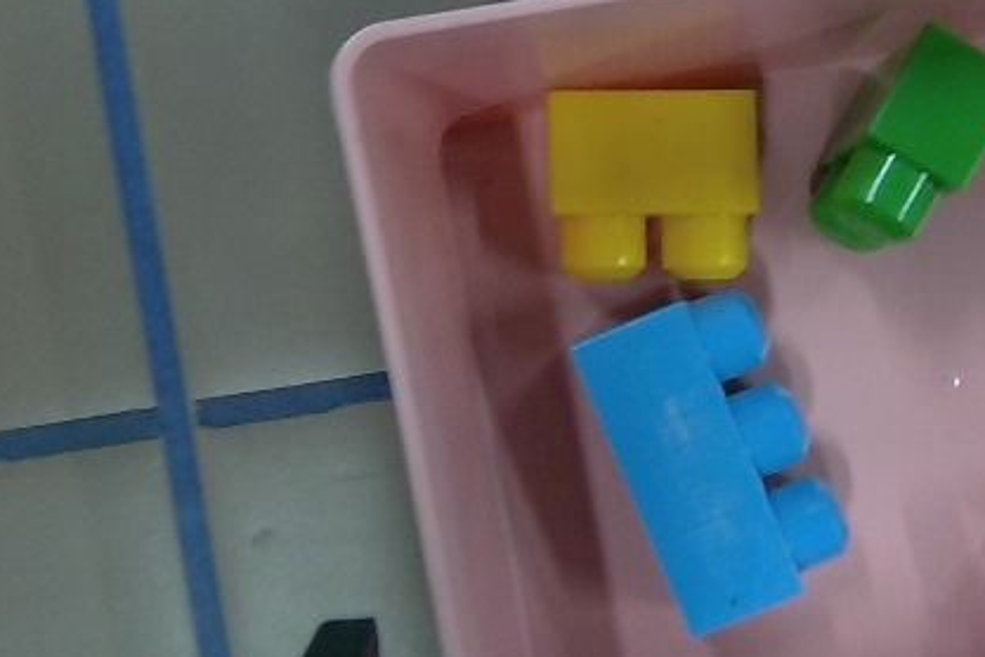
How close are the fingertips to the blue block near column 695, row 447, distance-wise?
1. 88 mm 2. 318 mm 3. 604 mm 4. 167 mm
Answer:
4
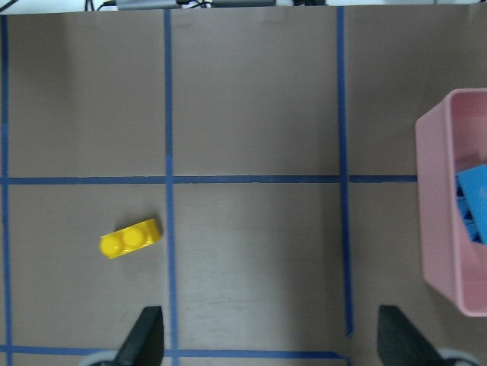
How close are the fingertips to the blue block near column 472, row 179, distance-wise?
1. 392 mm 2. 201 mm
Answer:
1
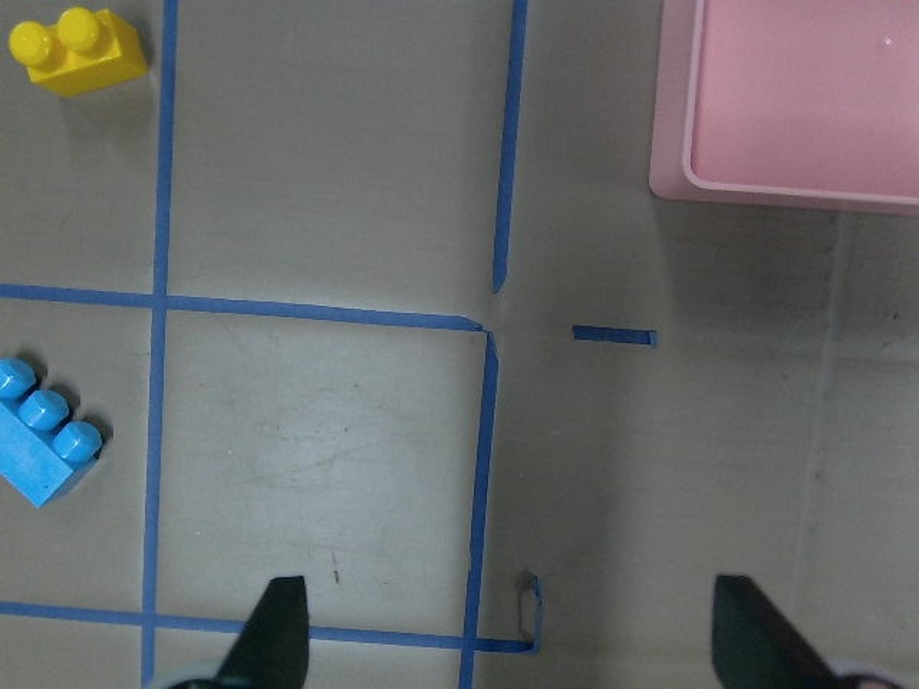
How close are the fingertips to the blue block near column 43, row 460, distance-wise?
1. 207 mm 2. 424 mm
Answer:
2
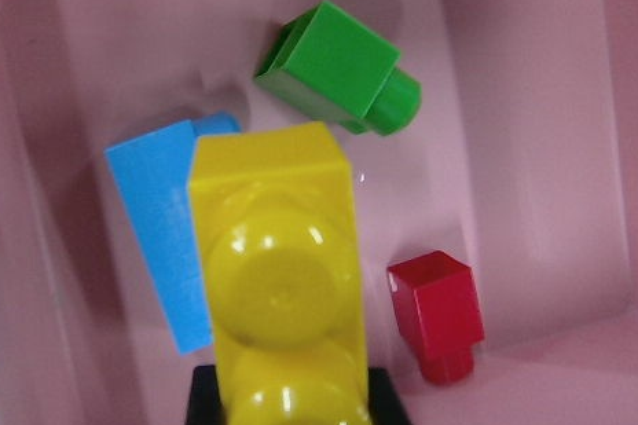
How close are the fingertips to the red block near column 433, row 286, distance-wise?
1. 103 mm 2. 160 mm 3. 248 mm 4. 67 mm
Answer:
2
